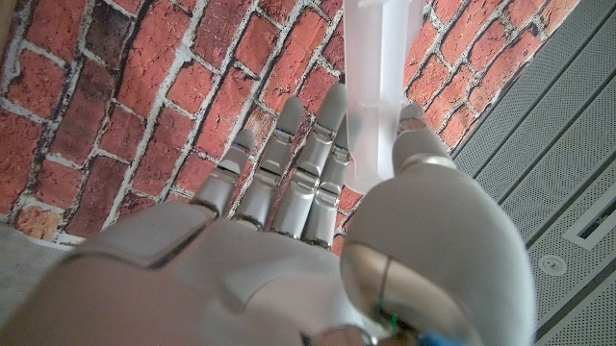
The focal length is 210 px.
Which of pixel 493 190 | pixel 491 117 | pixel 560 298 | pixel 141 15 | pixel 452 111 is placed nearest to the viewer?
pixel 141 15

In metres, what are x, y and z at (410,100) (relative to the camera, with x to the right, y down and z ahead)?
(0.225, -0.170, 0.490)

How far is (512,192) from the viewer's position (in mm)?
1013

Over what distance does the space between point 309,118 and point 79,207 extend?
0.501 m

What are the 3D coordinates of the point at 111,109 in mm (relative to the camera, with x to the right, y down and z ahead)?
(-371, -122, 395)

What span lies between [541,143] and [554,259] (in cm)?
50.9

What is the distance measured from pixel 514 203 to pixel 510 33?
2.710ft

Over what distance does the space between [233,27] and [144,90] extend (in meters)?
0.194

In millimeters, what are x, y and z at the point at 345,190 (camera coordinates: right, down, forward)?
(84, 24, 542)

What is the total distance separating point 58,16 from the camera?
340 mm

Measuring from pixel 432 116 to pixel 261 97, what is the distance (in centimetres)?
40.0

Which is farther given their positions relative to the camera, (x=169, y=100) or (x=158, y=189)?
(x=158, y=189)

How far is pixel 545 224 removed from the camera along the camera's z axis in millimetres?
871

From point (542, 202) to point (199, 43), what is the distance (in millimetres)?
1328

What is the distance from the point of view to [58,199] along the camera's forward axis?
0.423 metres

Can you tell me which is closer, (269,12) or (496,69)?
(269,12)

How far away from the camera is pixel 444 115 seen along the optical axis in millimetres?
517

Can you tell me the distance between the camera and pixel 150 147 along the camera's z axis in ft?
1.403

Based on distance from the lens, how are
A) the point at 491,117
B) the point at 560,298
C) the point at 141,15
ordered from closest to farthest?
the point at 141,15
the point at 560,298
the point at 491,117

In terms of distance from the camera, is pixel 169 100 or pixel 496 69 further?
pixel 496 69

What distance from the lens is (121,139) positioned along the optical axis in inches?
16.31

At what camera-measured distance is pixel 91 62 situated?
0.368 m

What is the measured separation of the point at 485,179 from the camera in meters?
1.153
